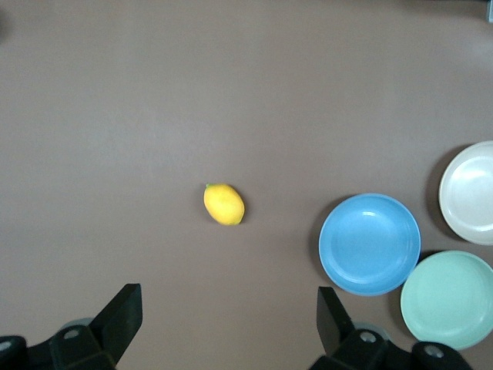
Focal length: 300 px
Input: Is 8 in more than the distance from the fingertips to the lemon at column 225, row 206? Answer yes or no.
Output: no
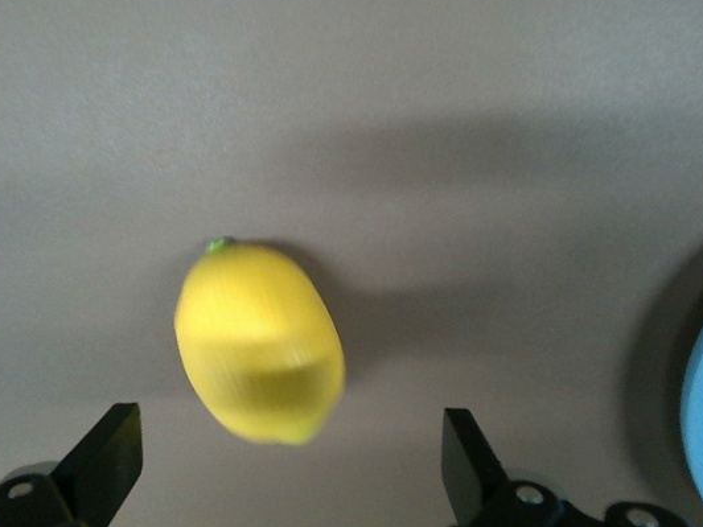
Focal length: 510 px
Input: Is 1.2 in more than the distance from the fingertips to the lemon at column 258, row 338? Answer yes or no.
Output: no
